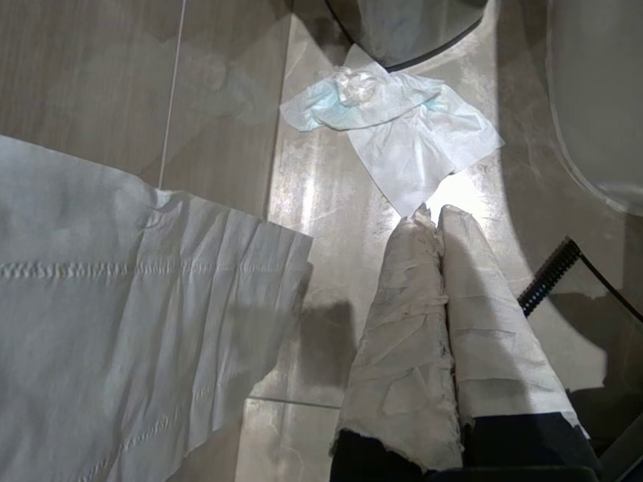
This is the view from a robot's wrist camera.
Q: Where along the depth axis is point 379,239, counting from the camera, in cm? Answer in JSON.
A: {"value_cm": 62.6}
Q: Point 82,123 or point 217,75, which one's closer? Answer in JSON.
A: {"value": "point 82,123"}
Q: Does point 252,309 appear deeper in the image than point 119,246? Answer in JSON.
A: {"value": true}
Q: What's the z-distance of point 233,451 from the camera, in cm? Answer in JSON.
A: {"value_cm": 63.7}
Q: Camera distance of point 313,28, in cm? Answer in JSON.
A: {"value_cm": 65.6}
